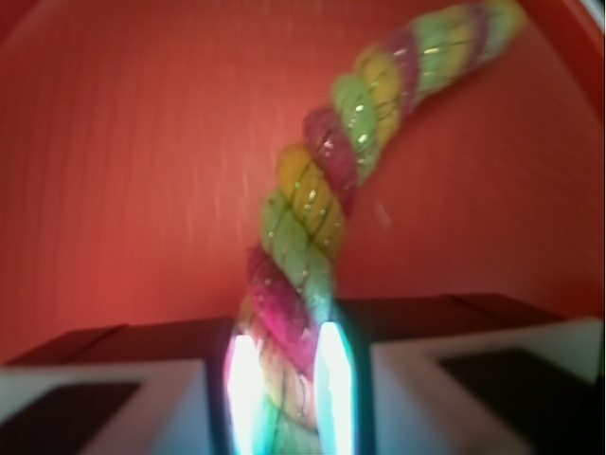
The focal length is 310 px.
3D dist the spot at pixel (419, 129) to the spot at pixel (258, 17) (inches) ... 3.0
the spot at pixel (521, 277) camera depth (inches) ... 4.4
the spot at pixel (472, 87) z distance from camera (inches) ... 4.3
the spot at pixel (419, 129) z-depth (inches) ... 4.4
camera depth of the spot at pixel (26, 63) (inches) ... 4.9
